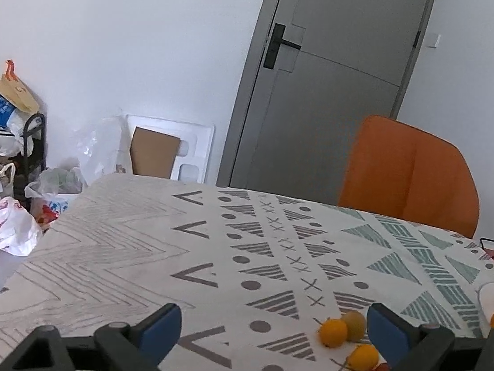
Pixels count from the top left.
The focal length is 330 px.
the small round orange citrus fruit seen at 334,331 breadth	2.6 cm.
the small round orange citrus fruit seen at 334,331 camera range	26.9 cm.
